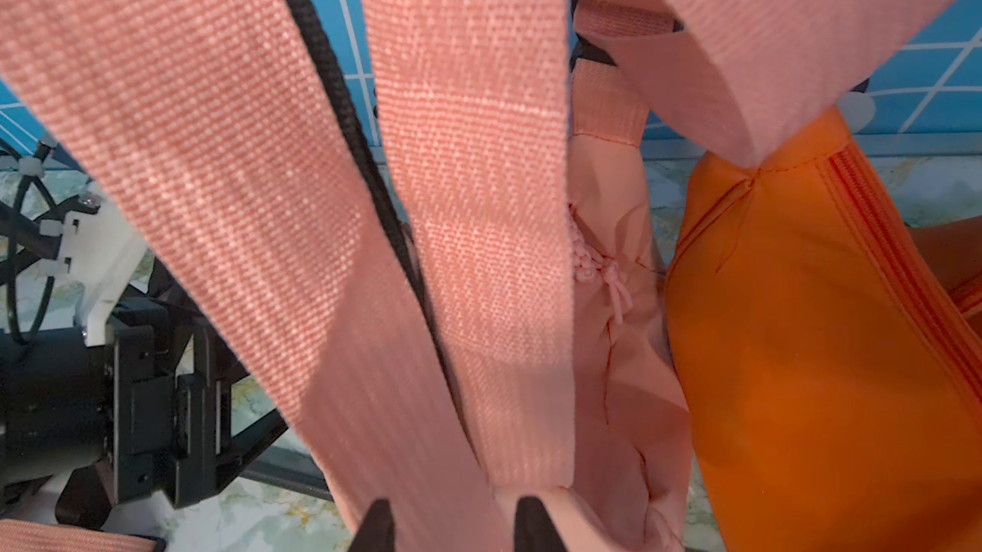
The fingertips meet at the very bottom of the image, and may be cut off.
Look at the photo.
Viewed through the wrist-mounted camera, the salmon-pink woven strap located at x=196, y=106 is displaced vertically from the gripper's boresight by 7.1 cm up.
Only counting the approach direction, the orange fabric bag located at x=826, y=381 is forward of the fingertip plane by 13.0 cm.
Relative to my fingers, the salmon-pink woven strap located at x=196, y=106 is on my left.
The approach depth from the fingertips to the salmon-pink woven strap located at x=196, y=106 is about 1.1 cm.
The side-to-side move that centers the gripper on the orange fabric bag located at x=826, y=381 is 18.5 cm right.
